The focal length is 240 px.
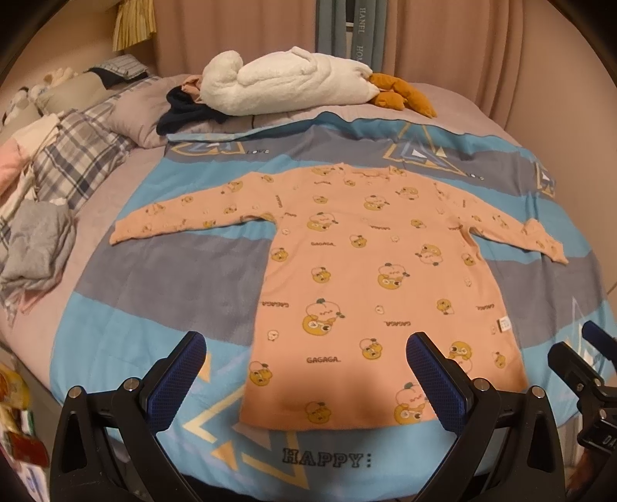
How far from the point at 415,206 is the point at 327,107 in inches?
14.82

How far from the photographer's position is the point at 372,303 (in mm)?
269

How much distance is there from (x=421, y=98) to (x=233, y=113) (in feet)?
1.94

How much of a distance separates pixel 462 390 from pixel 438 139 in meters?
0.65

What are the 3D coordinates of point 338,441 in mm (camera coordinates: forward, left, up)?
(177, -28, -167)

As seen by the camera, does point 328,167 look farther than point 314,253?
Yes

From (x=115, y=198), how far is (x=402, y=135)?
742 millimetres

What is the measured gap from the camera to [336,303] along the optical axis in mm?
269

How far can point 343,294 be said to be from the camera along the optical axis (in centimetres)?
27.6

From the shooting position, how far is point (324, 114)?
0.50 meters

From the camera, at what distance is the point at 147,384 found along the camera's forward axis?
6.0cm

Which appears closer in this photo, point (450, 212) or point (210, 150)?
point (450, 212)

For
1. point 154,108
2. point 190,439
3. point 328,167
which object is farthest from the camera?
point 154,108

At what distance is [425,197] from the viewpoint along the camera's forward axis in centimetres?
39.7

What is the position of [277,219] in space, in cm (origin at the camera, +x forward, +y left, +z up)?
(35.3, 4.8, 6.8)

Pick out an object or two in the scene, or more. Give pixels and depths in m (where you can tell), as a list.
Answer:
- grey garment (37, 248)
- plaid blanket (76, 154)
- white plush goose (285, 83): 0.457 m
- small peach long-sleeved shirt (358, 278): 0.291 m

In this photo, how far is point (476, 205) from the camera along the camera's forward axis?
1.291 ft

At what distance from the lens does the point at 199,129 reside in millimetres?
546
